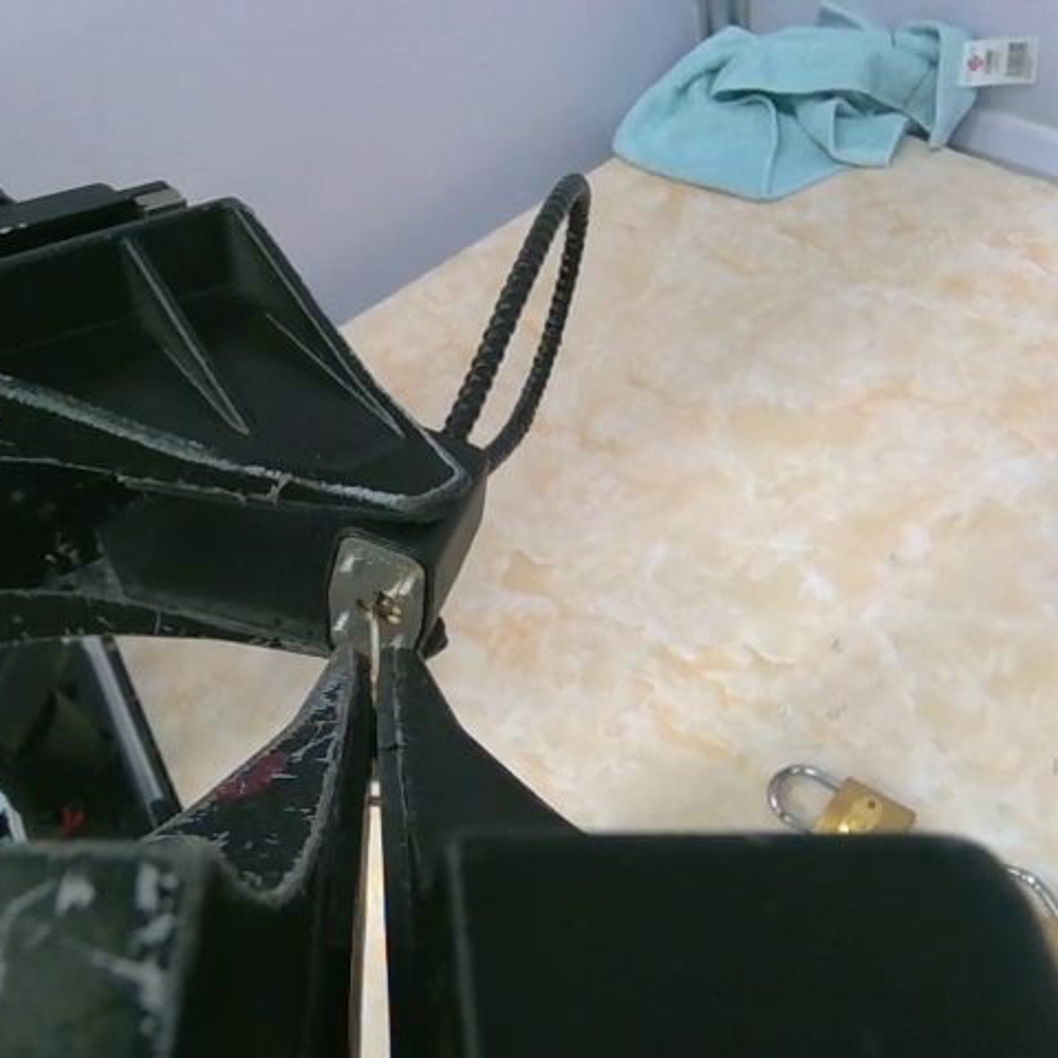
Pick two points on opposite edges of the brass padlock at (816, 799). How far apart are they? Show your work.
True span ≈ 5.3 cm
Edges: (768, 799), (891, 799)
Span in pixels = 891 − 768 = 123 px
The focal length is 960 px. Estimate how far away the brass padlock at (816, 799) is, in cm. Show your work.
Depth = focal length × true span / span in pixels = 960 × 5.3 / 123 = 41.4 cm
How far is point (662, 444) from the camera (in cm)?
60.8
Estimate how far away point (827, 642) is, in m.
0.49
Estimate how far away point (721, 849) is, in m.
0.03
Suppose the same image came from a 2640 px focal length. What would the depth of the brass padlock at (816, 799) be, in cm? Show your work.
Depth = focal length × true span / span in pixels = 2640 × 5.3 / 123 = 113.8 cm
